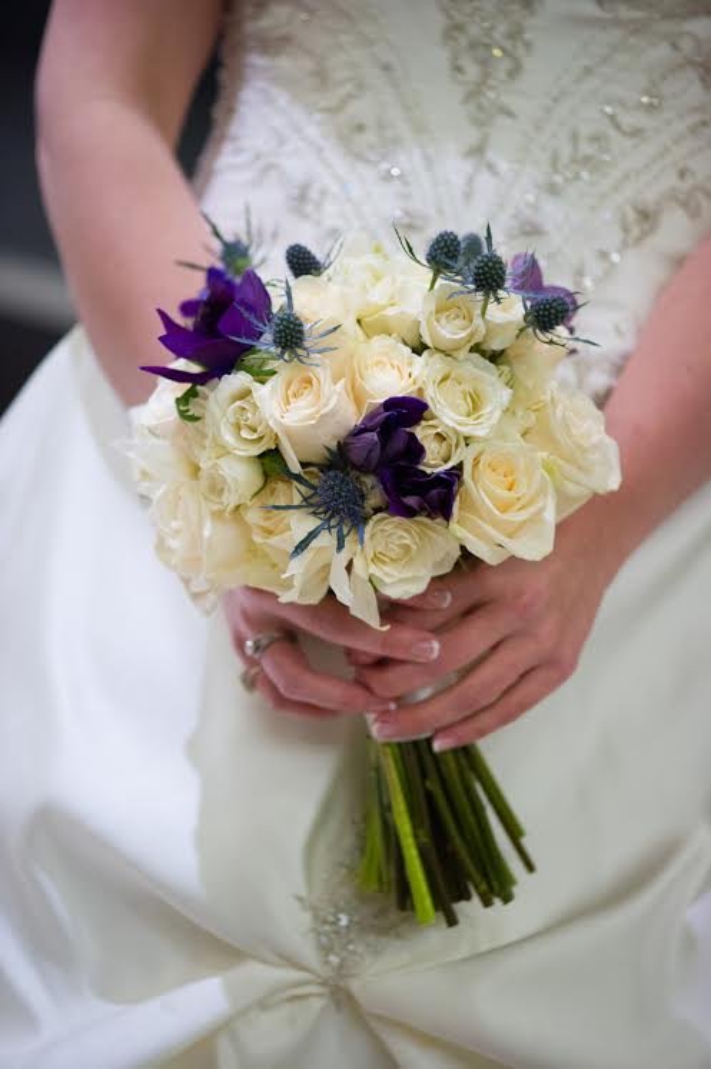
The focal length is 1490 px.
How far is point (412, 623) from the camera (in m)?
0.877
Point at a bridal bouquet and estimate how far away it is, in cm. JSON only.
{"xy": [378, 478], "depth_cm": 76.5}
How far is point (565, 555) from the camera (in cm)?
90.2
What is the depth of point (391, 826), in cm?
91.3
